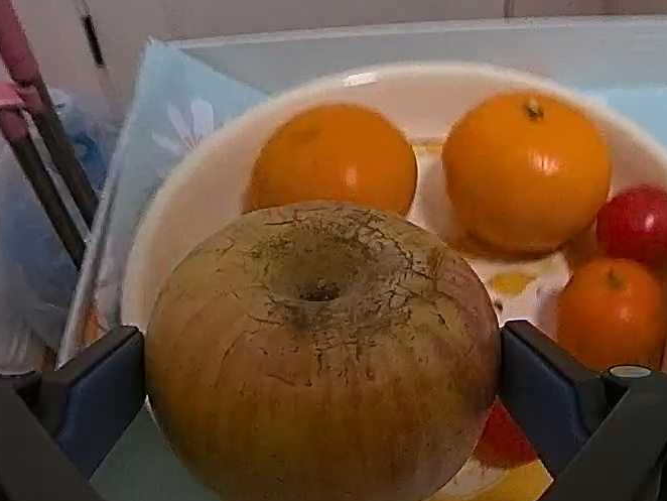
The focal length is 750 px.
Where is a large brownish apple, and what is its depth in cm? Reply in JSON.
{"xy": [323, 348], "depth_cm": 12.3}
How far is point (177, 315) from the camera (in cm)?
13.6
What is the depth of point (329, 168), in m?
0.255
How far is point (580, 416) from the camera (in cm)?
10.6
